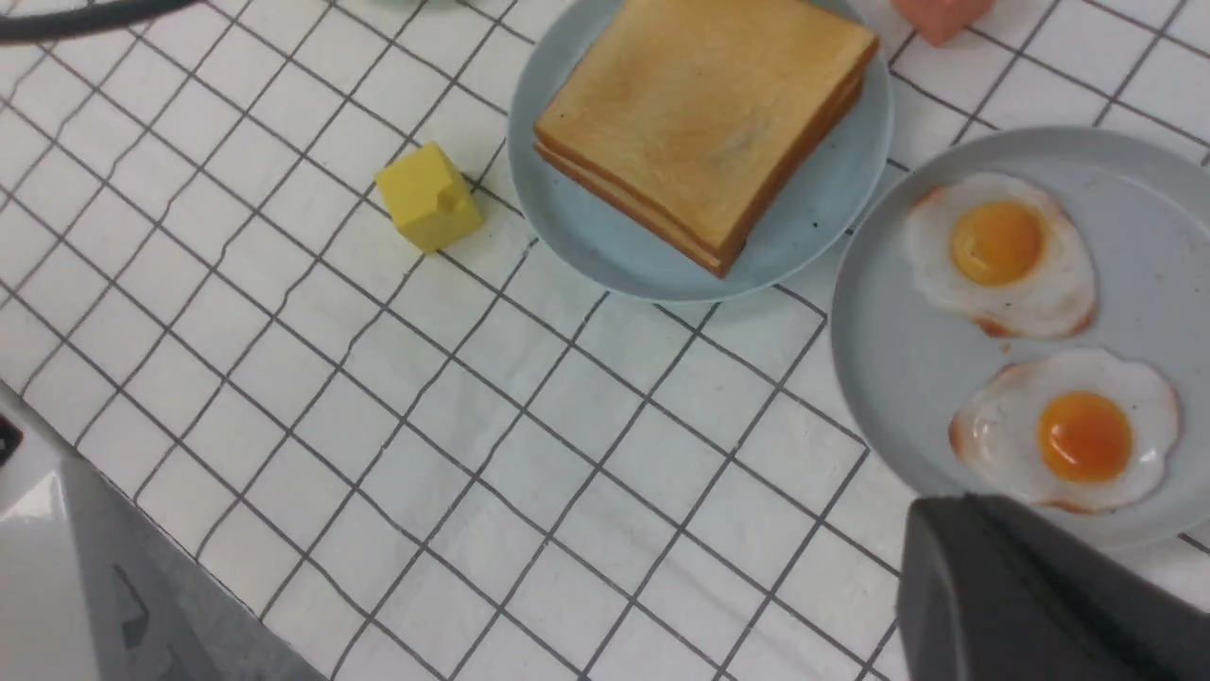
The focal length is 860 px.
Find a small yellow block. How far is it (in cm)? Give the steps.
Pixel: (422, 185)
Opposite edges: (405, 157), (451, 243)
Span in pixels = √((451 - 405)² + (243 - 157)²) = 98 px
Real span ≈ 4.7 cm
Depth = focal length × real span / span in pixels = 860 × 4.7 / 98 = 41.2 cm
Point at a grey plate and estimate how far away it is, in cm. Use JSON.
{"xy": [607, 247], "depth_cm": 43.0}
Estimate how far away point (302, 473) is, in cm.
43.3
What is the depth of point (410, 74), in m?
0.476
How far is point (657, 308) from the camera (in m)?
0.417
